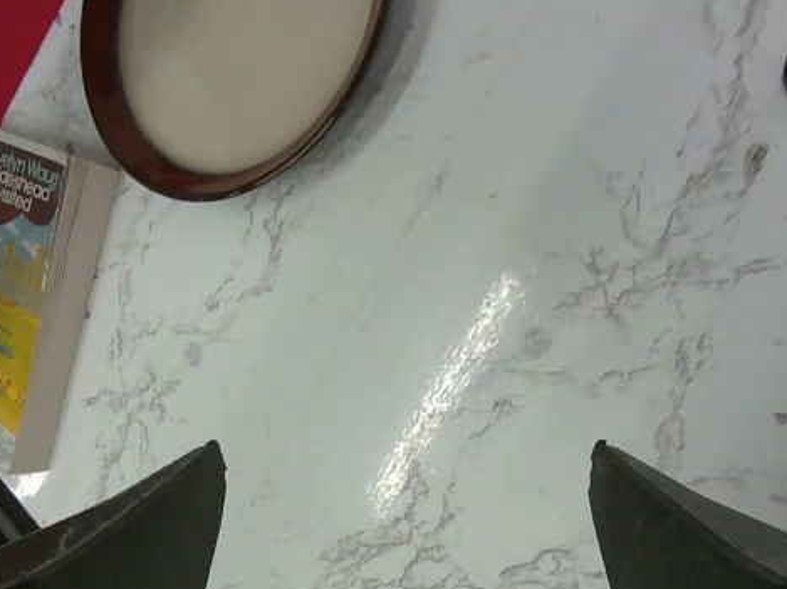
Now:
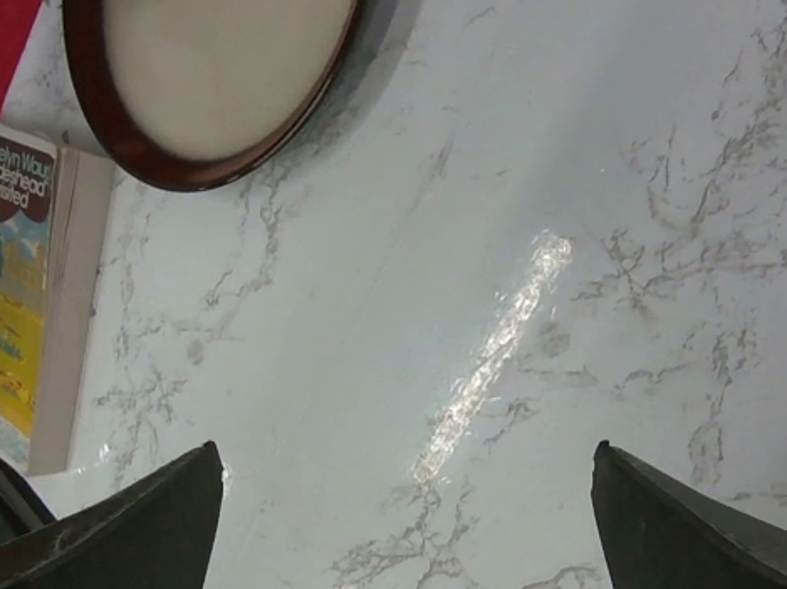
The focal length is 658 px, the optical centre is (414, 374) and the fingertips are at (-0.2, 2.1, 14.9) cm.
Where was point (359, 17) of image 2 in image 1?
[372, 54]
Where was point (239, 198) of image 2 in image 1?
[244, 211]
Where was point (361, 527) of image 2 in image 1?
[351, 518]
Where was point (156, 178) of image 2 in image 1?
[164, 187]
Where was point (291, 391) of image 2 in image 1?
[287, 391]
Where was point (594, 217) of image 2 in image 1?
[574, 236]
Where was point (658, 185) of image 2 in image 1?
[630, 210]
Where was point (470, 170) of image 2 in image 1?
[465, 192]
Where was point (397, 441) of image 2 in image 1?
[390, 437]
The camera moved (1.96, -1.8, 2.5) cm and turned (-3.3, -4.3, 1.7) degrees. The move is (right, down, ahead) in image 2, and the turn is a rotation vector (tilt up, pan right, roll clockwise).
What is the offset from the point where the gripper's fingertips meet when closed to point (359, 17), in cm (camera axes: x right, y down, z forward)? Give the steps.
In image 1: (372, 54)
Lens distortion: small
Corrected for the turn = (372, 54) rotated by (3.3, 4.3, -1.7) degrees = (411, 7)
Shift in x = 411 − 359 = 52 px
Pixels from centre = 411 − 414 = -3 px
Depth = (focal length × move right − pixels from centre × move ahead) ÷ shift = (658 × 1.96 − (-3) × 2.5) ÷ 52 = (1289.68 − (-7.5)) ÷ 52 = 1297.18 ÷ 52 = 24.9 cm
Right of the camera = (x − centre x) × depth ÷ focal length = (359 − 414) × 24.9 ÷ 658 = -2.1 cm
Down from the camera = (y − centre y) × depth ÷ focal length = (17 − 374) × 24.9 ÷ 658 = -13.5 cm
Offset = (right, down, depth) − fingertips = (-2.1, -13.5, 24.9) − (-0.2, 2.1, 14.9) = (-1.9, -15.6, 10.0) cm
Would the fingertips close on that exact spot? no
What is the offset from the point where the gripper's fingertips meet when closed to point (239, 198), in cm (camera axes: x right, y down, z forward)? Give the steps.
In image 1: (244, 211)
Lens distortion: small
Corrected for the turn = (244, 211) rotated by (3.3, 4.3, -1.7) degrees = (288, 178)
Shift in x = 288 − 239 = 49 px
Pixels from centre = 288 − 414 = -126 px
Depth = (focal length × move right − pixels from centre × move ahead) ÷ shift = (658 × 1.96 − (-126) × 2.5) ÷ 49 = (1289.68 − (-315)) ÷ 49 = 1604.68 ÷ 49 = 32.7 cm
Right of the camera = (x − centre x) × depth ÷ focal length = (239 − 414) × 32.7 ÷ 658 = -8.7 cm
Down from the camera = (y − centre y) × depth ÷ focal length = (198 − 374) × 32.7 ÷ 658 = -8.7 cm
Offset = (right, down, depth) − fingertips = (-8.7, -8.7, 32.7) − (-0.2, 2.1, 14.9) = (-8.5, -10.8, 17.8) cm
Would the fingertips close on that exact spot? no
